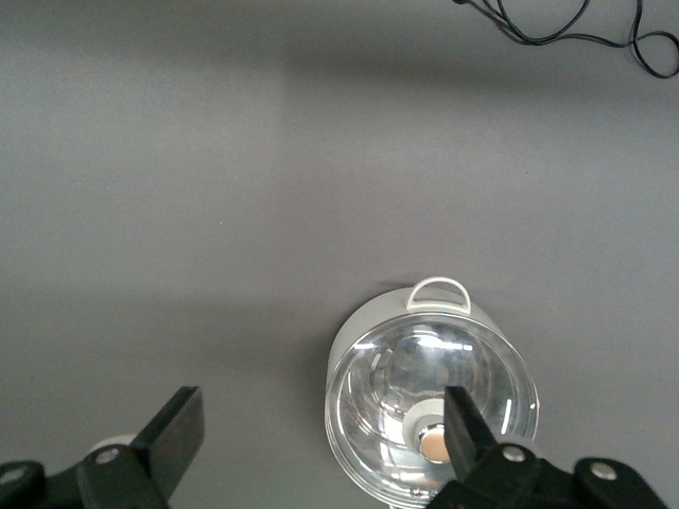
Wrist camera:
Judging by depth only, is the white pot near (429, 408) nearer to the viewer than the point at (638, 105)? Yes.
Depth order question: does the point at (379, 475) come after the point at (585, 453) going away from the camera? No.
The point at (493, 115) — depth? 546mm.
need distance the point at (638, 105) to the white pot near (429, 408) 484mm.
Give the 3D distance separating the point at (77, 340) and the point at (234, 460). 293mm.
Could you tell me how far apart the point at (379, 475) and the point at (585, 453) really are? 347mm.
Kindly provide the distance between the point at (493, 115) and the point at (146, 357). 597mm.
